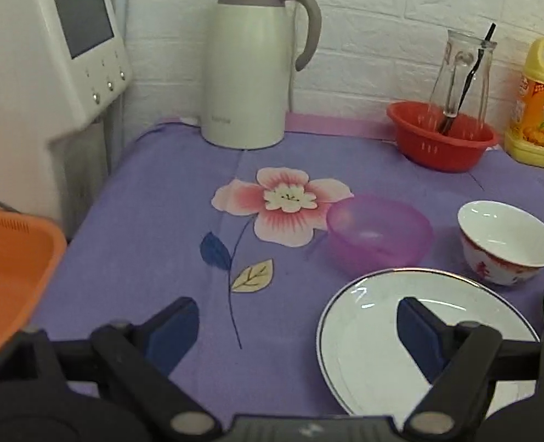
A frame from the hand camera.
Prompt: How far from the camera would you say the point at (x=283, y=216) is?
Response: 17.3 in.

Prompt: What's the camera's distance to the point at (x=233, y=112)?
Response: 22.0 in.

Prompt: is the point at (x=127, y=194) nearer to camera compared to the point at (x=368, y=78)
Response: Yes.

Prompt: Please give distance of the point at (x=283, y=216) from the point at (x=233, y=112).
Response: 7.9 in.

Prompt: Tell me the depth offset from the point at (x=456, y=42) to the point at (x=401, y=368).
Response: -8.6 in.

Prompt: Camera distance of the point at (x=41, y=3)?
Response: 14.7 in.

